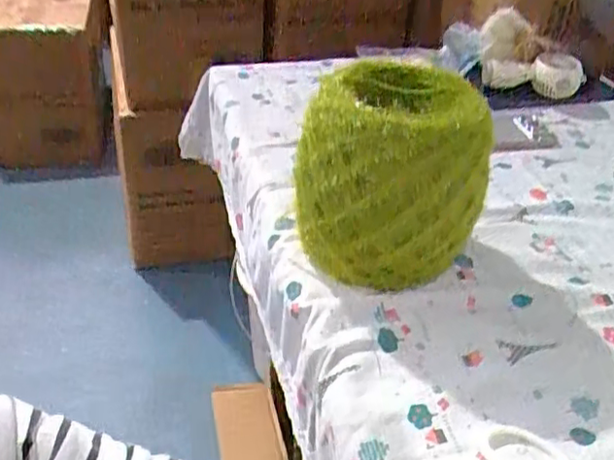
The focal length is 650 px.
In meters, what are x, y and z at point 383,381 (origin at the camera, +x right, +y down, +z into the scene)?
(0.056, 0.112, 0.483)

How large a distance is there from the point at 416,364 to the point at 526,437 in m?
0.09

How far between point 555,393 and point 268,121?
0.47 metres

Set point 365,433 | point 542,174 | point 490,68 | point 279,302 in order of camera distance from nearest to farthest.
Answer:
point 365,433
point 279,302
point 542,174
point 490,68

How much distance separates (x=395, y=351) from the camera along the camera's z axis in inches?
20.00

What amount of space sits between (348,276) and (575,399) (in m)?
0.20

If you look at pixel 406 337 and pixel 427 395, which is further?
pixel 406 337

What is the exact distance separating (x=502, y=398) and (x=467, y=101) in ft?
0.74

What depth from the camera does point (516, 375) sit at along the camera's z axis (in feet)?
1.63

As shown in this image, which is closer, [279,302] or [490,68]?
[279,302]

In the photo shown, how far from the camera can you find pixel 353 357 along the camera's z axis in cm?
49.7

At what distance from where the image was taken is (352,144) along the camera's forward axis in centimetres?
50.1

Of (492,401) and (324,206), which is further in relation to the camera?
(324,206)

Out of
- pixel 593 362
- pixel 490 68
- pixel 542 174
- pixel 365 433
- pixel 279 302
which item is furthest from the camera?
pixel 490 68

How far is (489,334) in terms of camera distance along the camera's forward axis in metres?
0.53

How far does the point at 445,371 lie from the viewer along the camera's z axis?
1.614ft

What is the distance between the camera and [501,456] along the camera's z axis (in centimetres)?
43.6

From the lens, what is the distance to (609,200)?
0.71m

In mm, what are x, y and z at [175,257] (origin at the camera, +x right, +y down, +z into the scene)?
(-354, 74, 1756)

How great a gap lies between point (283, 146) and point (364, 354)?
1.179 feet

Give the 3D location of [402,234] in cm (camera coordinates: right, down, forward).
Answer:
(7.5, 0.3, 51.2)

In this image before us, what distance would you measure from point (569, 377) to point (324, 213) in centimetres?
22.8

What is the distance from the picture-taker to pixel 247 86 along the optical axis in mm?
883
